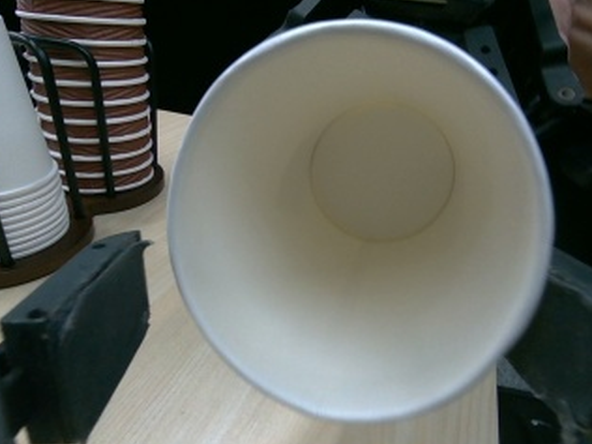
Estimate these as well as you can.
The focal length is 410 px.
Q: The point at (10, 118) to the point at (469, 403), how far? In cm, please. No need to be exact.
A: 29
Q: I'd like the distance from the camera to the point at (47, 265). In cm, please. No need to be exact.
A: 25
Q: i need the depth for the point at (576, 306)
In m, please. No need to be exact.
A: 0.07
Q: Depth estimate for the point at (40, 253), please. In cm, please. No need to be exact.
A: 25
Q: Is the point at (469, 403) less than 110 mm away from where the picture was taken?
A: nope
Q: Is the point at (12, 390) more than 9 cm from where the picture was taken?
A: nope
